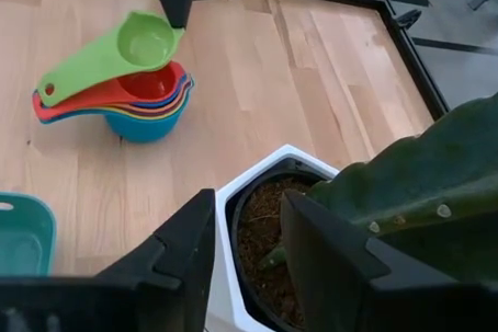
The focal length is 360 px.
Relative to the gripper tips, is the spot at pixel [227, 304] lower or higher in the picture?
Lower

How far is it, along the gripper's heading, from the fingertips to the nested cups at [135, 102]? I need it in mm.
~217 mm

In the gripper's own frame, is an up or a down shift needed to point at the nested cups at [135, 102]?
Down

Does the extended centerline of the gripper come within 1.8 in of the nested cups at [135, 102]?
No

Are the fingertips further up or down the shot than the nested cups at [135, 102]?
Down

